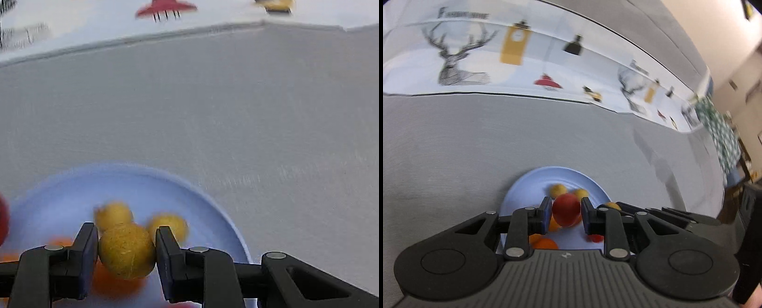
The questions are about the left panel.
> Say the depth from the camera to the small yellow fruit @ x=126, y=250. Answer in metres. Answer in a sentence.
In camera coordinates, the small yellow fruit @ x=126, y=250 has a depth of 0.127 m.
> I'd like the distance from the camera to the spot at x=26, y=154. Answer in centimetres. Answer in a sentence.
Seen from the camera, the spot at x=26, y=154 lies at a depth of 29.8 cm.
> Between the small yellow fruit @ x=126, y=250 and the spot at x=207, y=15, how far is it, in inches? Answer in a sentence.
Measured point to point, the spot at x=207, y=15 and the small yellow fruit @ x=126, y=250 are 13.8 in apart.
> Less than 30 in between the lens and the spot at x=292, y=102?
Yep
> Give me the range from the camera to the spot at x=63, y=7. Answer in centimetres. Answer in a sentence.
The range from the camera to the spot at x=63, y=7 is 43.0 cm.
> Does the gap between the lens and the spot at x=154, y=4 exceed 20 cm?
Yep
